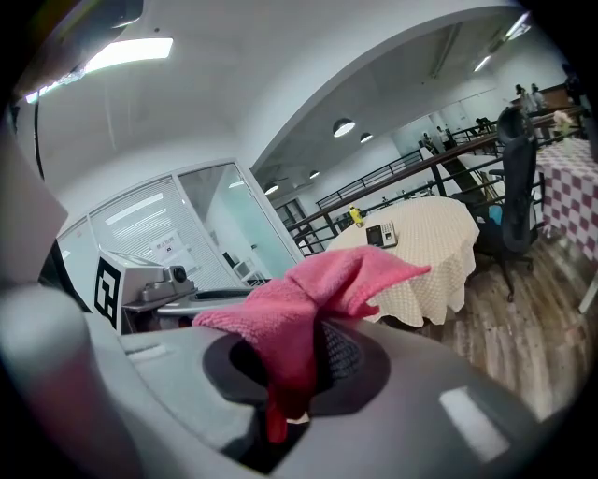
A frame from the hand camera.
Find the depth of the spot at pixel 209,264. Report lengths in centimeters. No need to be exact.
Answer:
Maybe 160 cm.
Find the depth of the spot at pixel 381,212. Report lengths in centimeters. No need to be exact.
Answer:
Maybe 128 cm.
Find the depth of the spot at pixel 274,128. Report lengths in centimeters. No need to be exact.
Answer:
Maybe 177 cm.
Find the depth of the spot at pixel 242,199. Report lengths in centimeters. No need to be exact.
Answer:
Maybe 256 cm.
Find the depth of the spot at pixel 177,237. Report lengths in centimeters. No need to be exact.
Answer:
Maybe 140 cm.
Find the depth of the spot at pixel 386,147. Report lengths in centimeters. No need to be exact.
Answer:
Maybe 566 cm.
